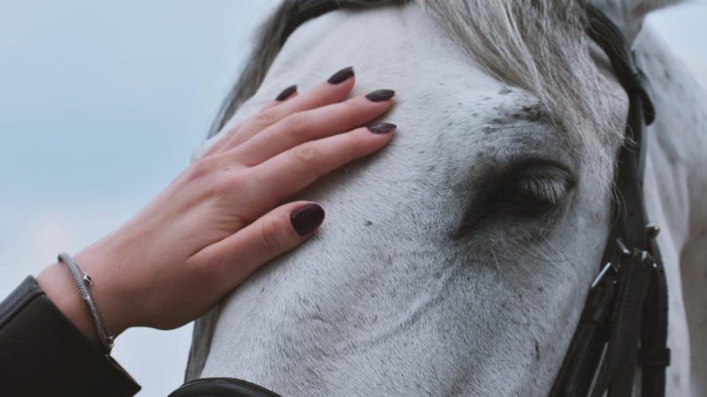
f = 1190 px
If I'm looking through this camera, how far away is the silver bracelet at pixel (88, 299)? Around 65.7 centimetres
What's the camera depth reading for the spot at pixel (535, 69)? Around 66.9 centimetres
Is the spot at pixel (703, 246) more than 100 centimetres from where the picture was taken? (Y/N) N
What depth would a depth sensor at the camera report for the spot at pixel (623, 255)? Around 70.0 centimetres
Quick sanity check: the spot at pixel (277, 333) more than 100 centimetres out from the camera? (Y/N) N
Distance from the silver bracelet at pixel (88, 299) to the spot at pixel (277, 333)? Around 12.6 centimetres
